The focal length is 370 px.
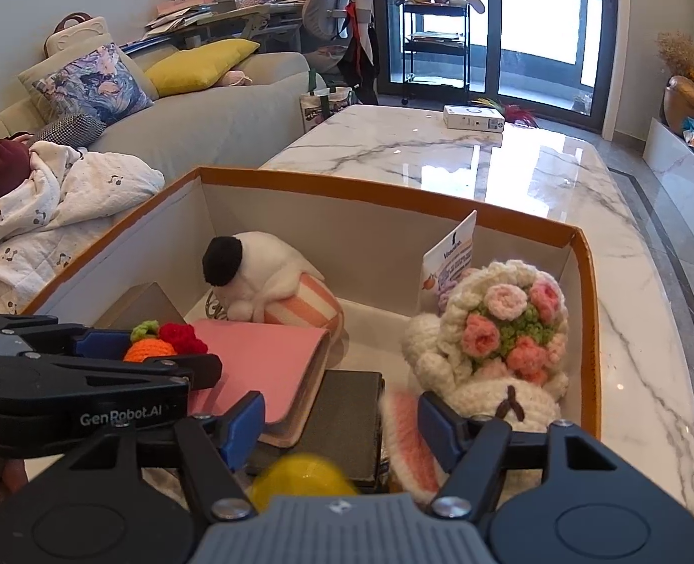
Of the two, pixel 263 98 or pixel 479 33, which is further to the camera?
pixel 479 33

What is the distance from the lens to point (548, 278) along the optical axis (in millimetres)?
140

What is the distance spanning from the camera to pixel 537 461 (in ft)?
0.25

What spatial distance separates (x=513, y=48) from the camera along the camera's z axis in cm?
218.3

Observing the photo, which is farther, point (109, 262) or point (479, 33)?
point (479, 33)

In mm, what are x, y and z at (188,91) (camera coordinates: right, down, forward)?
(-600, -741, 1215)

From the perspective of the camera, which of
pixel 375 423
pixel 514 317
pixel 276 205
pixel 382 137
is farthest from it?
pixel 382 137

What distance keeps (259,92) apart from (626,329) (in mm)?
1278

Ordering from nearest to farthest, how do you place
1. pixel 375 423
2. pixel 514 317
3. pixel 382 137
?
pixel 514 317, pixel 375 423, pixel 382 137

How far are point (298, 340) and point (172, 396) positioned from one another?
9.9cm

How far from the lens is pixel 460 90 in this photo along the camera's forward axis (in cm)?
221.5

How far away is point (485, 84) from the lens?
2.35 m

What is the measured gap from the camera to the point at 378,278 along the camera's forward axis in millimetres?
285

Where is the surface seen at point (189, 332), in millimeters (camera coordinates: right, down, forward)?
(-91, 28, 201)

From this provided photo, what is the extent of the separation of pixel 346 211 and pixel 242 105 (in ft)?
3.45

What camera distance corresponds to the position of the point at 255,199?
285mm

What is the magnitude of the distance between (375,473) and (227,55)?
63.32 inches

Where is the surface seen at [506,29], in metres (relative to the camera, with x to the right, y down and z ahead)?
(1.153, -1.870, 2.102)

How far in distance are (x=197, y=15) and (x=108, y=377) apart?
2056mm

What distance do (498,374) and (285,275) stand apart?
156 millimetres

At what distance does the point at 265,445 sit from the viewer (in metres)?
0.19

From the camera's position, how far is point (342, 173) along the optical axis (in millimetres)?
534

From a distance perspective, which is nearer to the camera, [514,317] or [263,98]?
[514,317]
